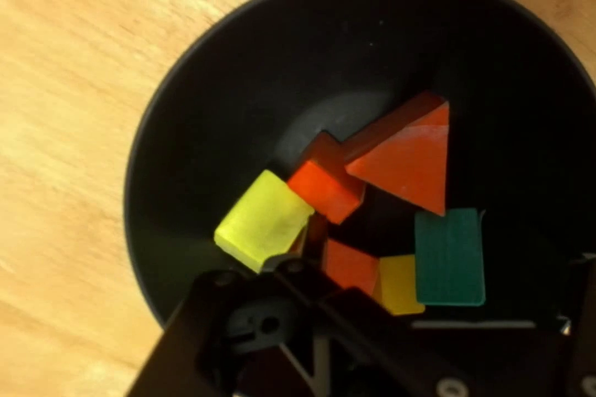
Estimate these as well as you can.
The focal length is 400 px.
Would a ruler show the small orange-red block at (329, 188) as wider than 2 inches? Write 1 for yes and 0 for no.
0
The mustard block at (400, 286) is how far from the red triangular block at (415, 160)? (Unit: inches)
2.6 inches
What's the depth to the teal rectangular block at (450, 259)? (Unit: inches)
6.5 inches
